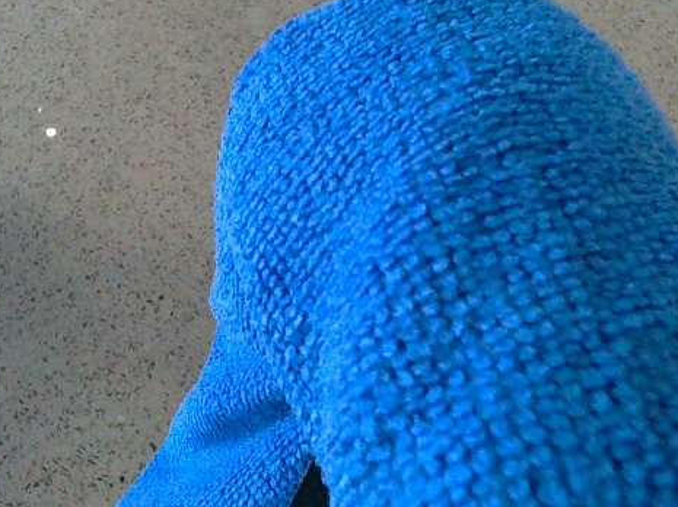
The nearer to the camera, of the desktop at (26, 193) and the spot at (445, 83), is the spot at (445, 83).
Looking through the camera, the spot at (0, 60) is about 0.33 metres away.
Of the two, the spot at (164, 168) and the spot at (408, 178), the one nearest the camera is the spot at (408, 178).
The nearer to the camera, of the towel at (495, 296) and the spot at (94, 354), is the towel at (495, 296).
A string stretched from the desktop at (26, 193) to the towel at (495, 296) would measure 0.30 metres.
